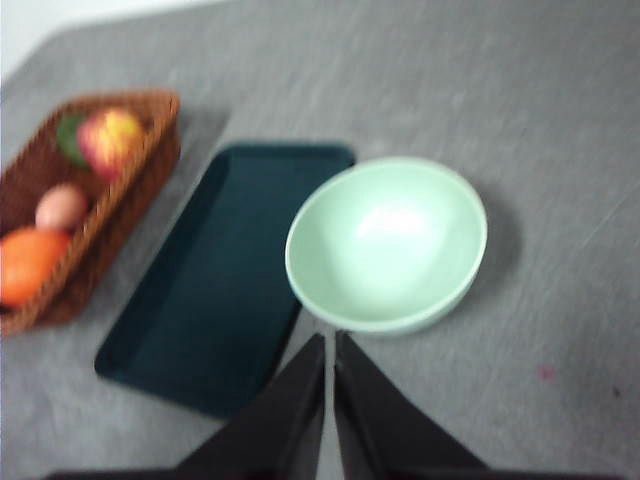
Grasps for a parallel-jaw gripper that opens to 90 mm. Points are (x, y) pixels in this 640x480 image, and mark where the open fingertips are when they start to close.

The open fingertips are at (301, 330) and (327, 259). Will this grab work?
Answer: No

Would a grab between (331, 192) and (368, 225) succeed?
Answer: Yes

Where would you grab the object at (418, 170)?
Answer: [[274, 268], [348, 275]]

